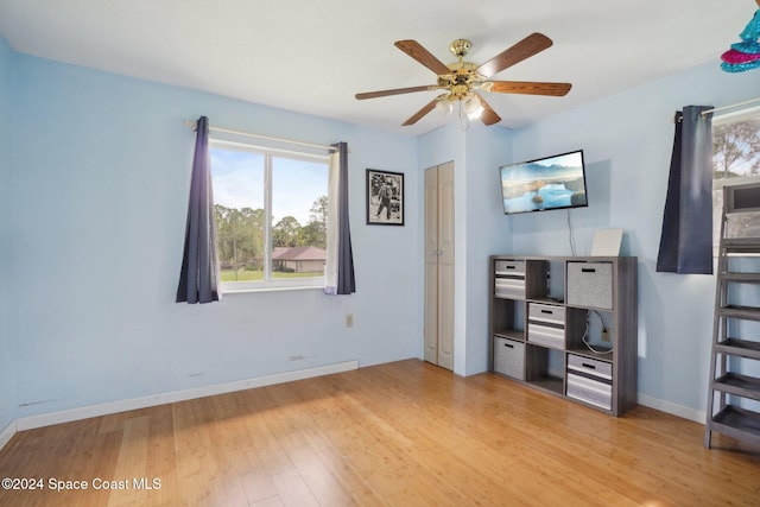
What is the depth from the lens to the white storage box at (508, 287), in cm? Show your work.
Opposite edges: (494, 287), (525, 288)
Physical span across the view: about 29.4 cm
Span in pixels = sqrt((525 - 494)^2 + (288 - 287)^2) = 31 px
Focal length: about 350 px
Depth = focal length * physical span / span in pixels = 350 * 29.4 / 31 = 331.9 cm
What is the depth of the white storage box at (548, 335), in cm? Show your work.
Opposite edges: (527, 330), (565, 338)
Physical span across the view: about 33.1 cm
Span in pixels = sqrt((565 - 527)^2 + (338 - 330)^2) = 39 px
Depth = focal length * physical span / span in pixels = 350 * 33.1 / 39 = 297.1 cm
